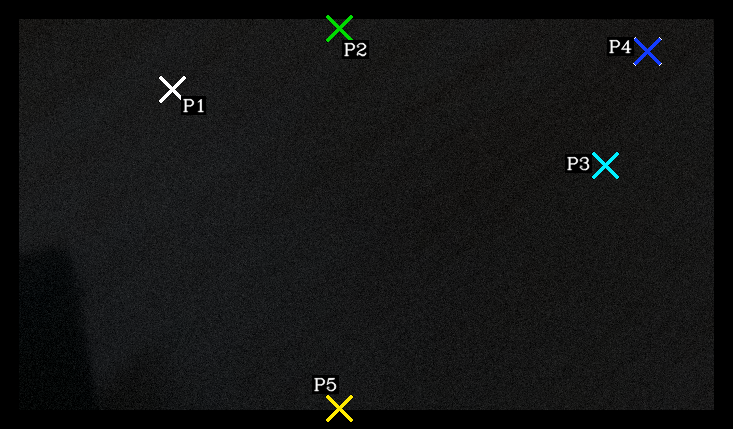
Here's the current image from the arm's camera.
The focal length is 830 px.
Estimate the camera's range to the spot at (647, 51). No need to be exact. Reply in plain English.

Looking through the camera, the spot at (647, 51) is about 118 millimetres away.

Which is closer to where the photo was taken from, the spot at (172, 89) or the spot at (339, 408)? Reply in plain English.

In the depth comparison of the spot at (172, 89) and the spot at (339, 408), the closer one is the spot at (339, 408).

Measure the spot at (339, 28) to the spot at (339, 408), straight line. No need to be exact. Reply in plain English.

Measured point to point, the spot at (339, 28) and the spot at (339, 408) are 56 millimetres apart.

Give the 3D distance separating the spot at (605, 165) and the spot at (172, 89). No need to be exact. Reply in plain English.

The spot at (172, 89) lies at a distance from the spot at (605, 165) of about 61 millimetres.

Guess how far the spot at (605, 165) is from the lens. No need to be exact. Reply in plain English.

The spot at (605, 165) sits 111 millimetres from the camera.

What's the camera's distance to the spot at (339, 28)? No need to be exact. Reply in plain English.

The depth of the spot at (339, 28) is 124 millimetres.

